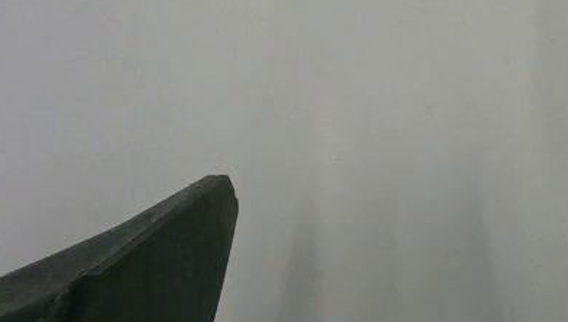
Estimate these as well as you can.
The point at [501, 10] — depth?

247 millimetres.

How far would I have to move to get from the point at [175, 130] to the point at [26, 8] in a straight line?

94 millimetres.

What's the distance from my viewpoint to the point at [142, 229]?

116 millimetres.

